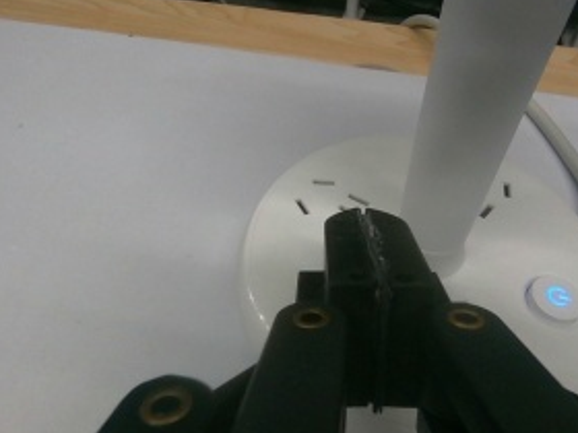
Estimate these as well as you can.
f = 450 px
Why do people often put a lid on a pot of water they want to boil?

The lid traps heat, so the water boils faster.

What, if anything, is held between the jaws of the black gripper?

Nothing appears to be held, as the jaws are closed together.

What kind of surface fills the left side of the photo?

It is a plain, pale white or light grey flat surface.

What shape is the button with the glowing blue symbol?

Round

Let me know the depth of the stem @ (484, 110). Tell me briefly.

Maybe 3.6 inches.

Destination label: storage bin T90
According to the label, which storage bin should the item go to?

T90

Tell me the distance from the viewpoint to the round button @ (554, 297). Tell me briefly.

I'd say 5.0 inches.

